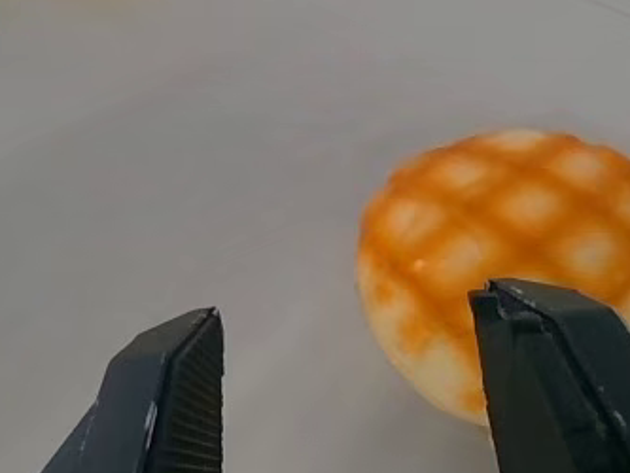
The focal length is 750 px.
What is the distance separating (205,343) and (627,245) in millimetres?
123

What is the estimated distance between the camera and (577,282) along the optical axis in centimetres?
17.0

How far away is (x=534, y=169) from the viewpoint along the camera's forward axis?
19.1 centimetres

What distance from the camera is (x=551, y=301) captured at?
0.271ft

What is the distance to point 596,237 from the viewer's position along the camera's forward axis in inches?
6.93

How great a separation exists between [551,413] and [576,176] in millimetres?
130

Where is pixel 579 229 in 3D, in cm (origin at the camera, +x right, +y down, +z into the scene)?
(6.1, -0.2, 17.7)

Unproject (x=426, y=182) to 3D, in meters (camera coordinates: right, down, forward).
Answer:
(0.028, -0.014, 0.195)

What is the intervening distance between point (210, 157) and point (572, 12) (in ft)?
0.465

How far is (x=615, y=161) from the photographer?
0.195 meters

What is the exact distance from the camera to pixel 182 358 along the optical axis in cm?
7.8

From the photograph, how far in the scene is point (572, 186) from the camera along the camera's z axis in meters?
0.185

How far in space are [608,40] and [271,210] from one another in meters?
0.135

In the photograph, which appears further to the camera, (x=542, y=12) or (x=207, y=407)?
(x=542, y=12)

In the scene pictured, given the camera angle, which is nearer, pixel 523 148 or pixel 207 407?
pixel 207 407

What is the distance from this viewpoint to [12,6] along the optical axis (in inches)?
11.86

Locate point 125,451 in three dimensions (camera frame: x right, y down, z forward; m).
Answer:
(-0.017, 0.019, 0.066)

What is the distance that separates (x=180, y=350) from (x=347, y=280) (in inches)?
4.91

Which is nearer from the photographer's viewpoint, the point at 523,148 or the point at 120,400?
the point at 120,400

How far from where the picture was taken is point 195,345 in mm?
83
